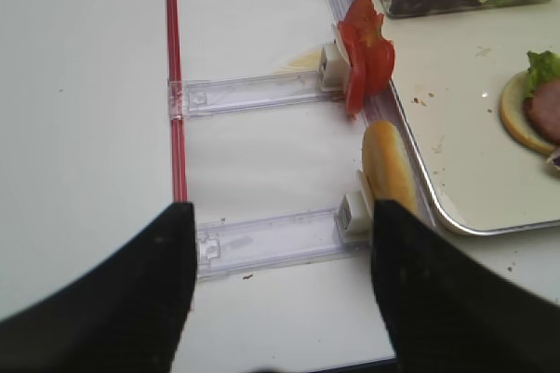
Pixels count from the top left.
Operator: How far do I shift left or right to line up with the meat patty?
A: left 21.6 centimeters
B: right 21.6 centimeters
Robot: B
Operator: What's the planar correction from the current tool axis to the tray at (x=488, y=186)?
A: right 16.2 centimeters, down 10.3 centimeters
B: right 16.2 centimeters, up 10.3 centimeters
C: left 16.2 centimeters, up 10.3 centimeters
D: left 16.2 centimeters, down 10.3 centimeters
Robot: A
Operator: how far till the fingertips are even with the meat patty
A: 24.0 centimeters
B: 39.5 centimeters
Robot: A
